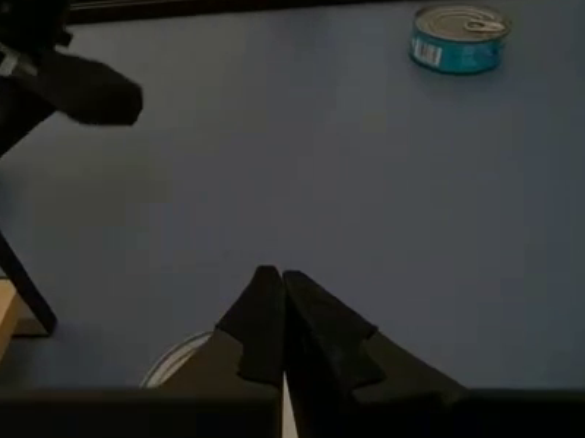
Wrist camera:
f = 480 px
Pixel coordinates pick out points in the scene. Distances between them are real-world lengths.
The distance separating the spot at (x=173, y=203) and the spot at (x=515, y=383) is roughly 23.3 centimetres.
As the crow flies, the spot at (x=584, y=374) to the spot at (x=442, y=62) is 29.3 centimetres.
Along the camera's viewing axis, the spot at (x=515, y=383) is 24.1 centimetres out.
Along the camera's viewing axis, the spot at (x=173, y=203) is 33.4 centimetres out.
The distance between the lens and the spot at (x=430, y=343) is 25.6 centimetres.
